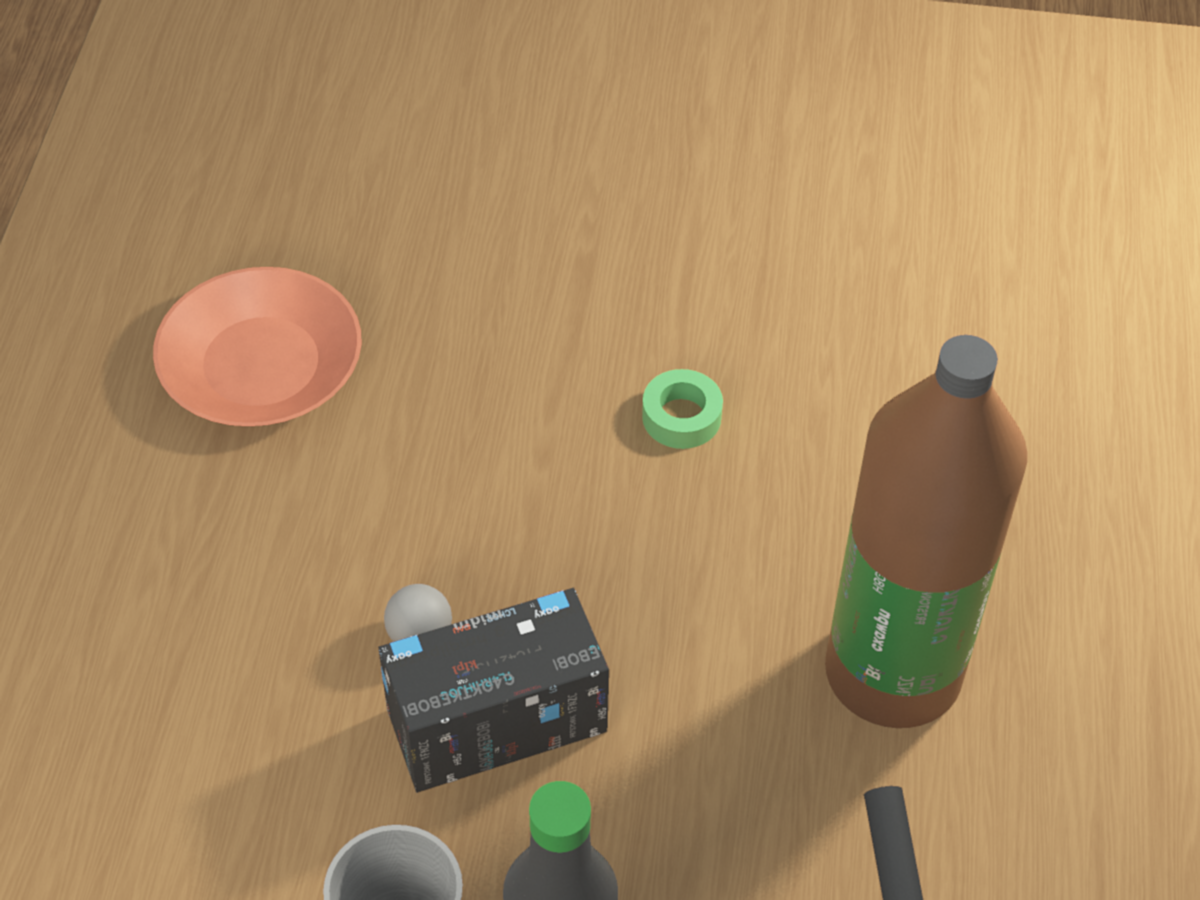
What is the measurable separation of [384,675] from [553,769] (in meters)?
0.121

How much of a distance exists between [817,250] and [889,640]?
41.0cm

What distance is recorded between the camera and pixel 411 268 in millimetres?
1533

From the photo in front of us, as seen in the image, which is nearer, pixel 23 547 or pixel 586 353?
pixel 23 547

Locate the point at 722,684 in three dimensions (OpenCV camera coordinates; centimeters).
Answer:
(7.7, 14.8, 132.5)

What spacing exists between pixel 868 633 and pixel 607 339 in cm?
35.2

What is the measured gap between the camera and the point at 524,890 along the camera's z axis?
1.063 m

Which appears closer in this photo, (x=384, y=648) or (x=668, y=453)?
(x=384, y=648)

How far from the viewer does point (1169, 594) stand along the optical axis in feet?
4.494

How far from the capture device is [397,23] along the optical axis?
1692 mm

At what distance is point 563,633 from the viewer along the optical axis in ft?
4.121

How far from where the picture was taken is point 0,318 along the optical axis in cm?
150.0

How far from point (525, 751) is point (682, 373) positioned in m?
0.309

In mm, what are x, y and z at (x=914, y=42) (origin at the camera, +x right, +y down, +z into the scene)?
(253, -328, 1686)

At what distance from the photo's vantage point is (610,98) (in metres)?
1.643

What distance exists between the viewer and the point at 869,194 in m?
1.584

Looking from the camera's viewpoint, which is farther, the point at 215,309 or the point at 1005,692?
the point at 215,309

